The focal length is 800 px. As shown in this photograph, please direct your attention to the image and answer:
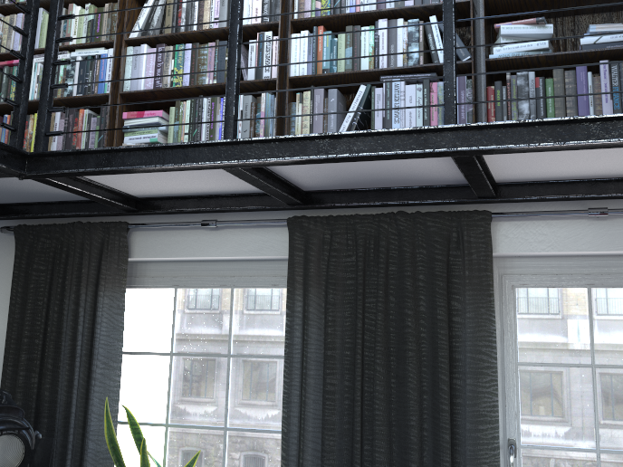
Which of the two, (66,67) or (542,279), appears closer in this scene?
(542,279)

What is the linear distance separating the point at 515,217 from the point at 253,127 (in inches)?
49.3

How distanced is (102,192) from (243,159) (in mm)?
1122

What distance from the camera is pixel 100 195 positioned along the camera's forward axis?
3.80m

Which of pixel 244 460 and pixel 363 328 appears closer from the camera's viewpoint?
pixel 363 328

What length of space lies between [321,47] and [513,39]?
0.87 m

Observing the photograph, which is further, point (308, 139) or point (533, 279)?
point (533, 279)

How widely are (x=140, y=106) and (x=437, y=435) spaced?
2.20 meters

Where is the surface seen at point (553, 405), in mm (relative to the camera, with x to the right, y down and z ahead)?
(1036, 730, 3512)

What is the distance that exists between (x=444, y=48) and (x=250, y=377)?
1.96 metres

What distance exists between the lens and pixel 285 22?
380 cm

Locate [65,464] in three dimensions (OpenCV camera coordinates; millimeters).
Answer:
(-1175, 1100, 3942)

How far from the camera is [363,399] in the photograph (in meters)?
3.54

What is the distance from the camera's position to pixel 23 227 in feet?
13.9

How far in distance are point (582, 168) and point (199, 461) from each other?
2258 mm

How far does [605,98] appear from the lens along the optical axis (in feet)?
10.6

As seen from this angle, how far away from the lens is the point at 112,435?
365 cm

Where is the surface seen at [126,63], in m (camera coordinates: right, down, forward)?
(-0.94, -0.86, 4.01)

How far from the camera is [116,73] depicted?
13.2 ft

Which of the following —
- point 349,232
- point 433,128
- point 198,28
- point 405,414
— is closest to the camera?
point 433,128

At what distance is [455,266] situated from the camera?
11.5 ft

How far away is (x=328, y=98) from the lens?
3.62 metres

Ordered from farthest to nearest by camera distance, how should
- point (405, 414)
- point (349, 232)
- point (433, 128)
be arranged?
point (349, 232) → point (405, 414) → point (433, 128)
